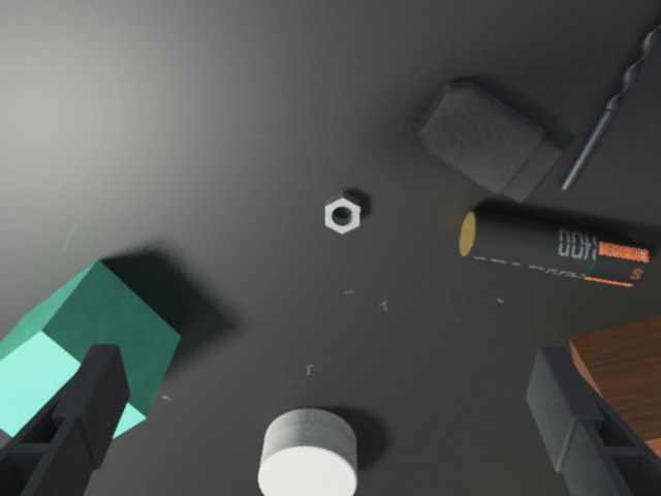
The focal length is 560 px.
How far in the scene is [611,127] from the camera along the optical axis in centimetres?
19.6

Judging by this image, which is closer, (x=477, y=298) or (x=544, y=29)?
(x=544, y=29)

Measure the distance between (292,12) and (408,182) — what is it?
7.1cm

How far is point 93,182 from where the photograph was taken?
211 millimetres

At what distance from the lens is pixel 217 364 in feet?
0.825

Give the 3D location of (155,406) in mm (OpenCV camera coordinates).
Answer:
(-83, 75, 265)

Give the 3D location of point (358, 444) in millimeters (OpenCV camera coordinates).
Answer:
(14, 97, 273)

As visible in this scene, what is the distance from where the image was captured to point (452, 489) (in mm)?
287

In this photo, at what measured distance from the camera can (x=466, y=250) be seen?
204mm

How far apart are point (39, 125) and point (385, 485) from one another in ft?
0.753

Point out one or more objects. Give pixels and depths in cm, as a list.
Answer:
- cylinder (309, 456): 24.4 cm
- block (68, 338): 19.3 cm
- nut (342, 222): 21.2 cm

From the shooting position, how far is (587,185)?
0.206 m

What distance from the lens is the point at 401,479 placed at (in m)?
0.284

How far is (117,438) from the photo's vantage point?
276 mm

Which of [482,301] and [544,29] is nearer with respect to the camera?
[544,29]

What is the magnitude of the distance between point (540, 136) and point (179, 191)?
13.1 centimetres

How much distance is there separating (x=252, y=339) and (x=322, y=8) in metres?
0.138
